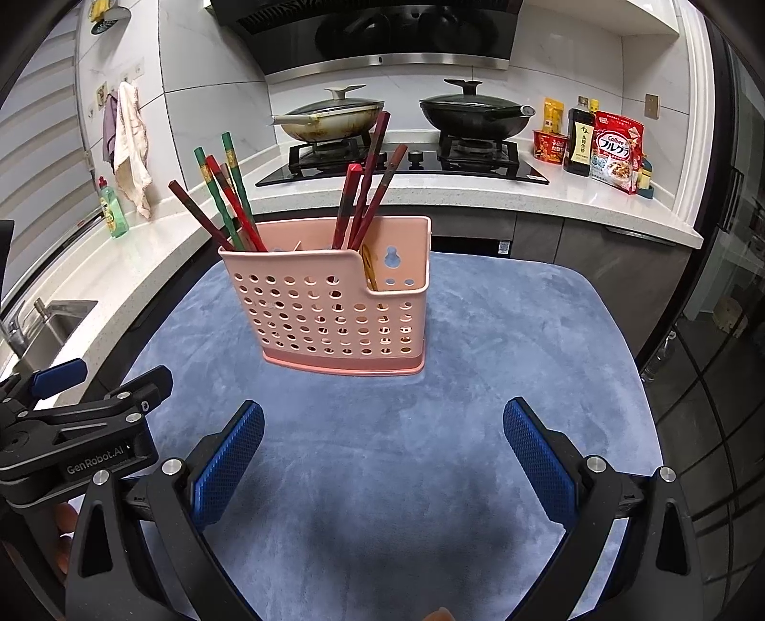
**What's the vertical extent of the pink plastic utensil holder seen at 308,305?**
approx. 0.143 m

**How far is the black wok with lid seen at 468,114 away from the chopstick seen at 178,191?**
approx. 0.683 m

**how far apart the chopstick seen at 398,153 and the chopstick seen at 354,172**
approx. 0.095 m

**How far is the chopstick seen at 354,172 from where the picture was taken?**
approx. 0.150 m

